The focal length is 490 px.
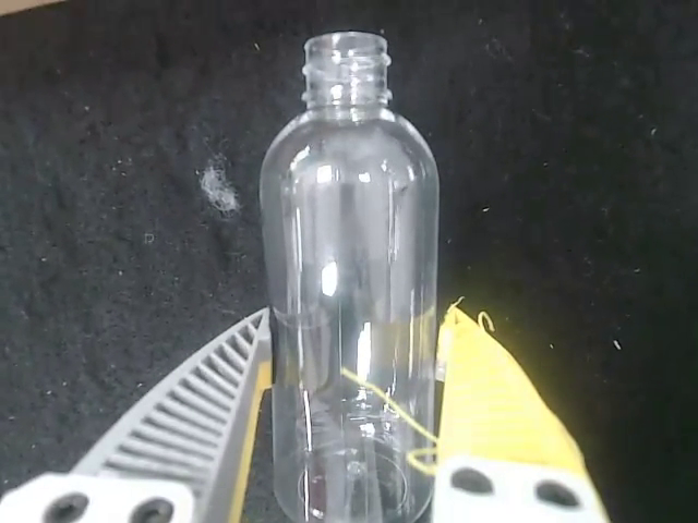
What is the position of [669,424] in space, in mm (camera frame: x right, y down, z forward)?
(97, 50, 145)

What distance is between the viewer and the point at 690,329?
0.468 ft

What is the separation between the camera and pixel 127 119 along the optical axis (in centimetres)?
14.8

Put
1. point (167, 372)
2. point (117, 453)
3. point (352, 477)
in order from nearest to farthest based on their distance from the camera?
point (117, 453) → point (352, 477) → point (167, 372)

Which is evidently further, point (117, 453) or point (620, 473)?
point (620, 473)

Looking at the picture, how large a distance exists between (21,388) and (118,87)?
9.9 cm

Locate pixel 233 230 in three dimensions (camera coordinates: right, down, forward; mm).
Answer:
(-30, -7, 148)

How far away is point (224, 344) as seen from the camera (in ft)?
0.373

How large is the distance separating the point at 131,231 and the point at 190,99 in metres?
0.043

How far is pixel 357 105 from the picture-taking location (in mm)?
112

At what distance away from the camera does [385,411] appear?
0.385 feet

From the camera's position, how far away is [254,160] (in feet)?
0.479

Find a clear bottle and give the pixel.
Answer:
[351,251]

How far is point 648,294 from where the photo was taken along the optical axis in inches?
5.62

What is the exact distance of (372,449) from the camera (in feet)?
0.387

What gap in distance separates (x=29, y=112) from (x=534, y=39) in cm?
14.9

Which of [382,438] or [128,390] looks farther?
[128,390]
